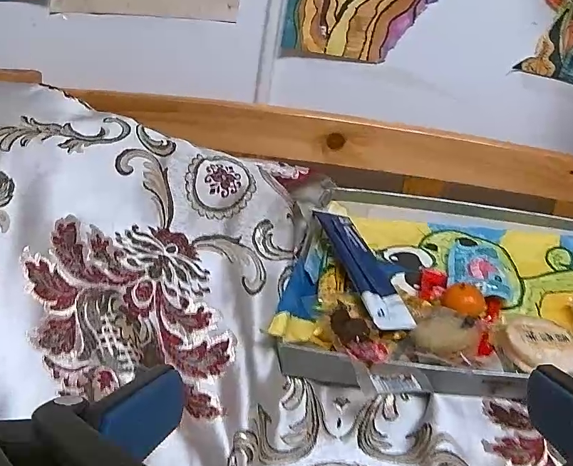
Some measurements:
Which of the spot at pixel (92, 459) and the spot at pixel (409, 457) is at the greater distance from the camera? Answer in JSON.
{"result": "spot at pixel (409, 457)"}
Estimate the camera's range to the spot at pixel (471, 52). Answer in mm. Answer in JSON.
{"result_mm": 592}
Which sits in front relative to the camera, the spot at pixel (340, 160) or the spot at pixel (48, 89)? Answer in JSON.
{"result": "spot at pixel (48, 89)"}
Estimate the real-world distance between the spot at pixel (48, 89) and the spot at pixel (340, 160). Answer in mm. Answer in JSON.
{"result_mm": 316}
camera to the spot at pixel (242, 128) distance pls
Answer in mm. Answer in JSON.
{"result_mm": 577}
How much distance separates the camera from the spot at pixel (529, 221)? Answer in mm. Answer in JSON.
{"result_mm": 555}
